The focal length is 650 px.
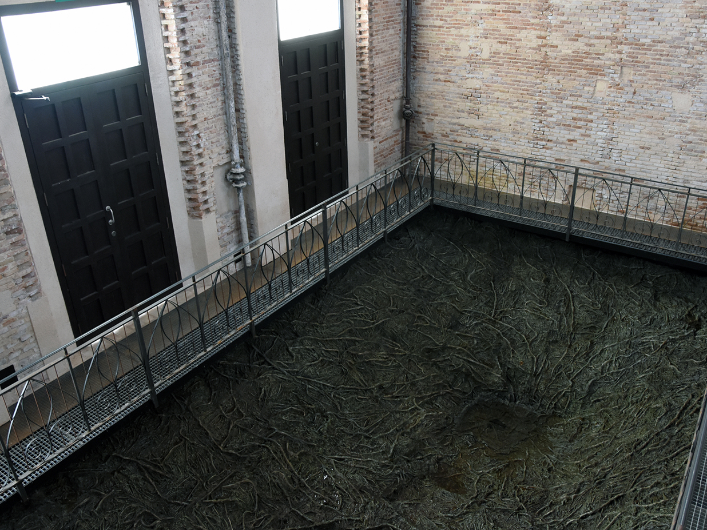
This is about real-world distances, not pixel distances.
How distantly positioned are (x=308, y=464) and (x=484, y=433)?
5.72ft

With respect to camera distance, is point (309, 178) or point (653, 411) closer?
point (653, 411)

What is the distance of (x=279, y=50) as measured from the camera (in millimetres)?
8288

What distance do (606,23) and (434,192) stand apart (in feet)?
10.7

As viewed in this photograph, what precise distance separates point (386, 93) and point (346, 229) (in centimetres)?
287

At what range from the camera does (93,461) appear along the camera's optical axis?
5443 mm

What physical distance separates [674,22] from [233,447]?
7.41 m

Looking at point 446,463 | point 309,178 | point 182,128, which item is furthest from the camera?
point 309,178

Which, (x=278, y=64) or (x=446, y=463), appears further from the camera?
(x=278, y=64)

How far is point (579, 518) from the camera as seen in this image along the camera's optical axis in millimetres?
5118

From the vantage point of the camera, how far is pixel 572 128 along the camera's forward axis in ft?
30.9

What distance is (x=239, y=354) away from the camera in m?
6.65

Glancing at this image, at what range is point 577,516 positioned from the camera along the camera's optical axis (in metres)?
5.14

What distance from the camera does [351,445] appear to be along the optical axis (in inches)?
229

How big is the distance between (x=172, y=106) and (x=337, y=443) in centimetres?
405

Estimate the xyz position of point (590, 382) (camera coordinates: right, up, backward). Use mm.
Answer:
(2432, -1203, -6585)

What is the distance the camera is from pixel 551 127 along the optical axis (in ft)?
31.4

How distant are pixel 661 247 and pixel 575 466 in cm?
364

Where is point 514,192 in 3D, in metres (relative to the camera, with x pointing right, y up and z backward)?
(2.57, 1.16, -10.25)

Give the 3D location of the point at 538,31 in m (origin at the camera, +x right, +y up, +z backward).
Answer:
(2.65, 3.34, -9.21)

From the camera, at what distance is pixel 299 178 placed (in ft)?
30.2

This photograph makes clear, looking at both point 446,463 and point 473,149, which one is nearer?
point 446,463

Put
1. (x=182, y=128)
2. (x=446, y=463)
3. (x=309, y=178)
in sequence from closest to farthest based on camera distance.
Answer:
(x=446, y=463) → (x=182, y=128) → (x=309, y=178)
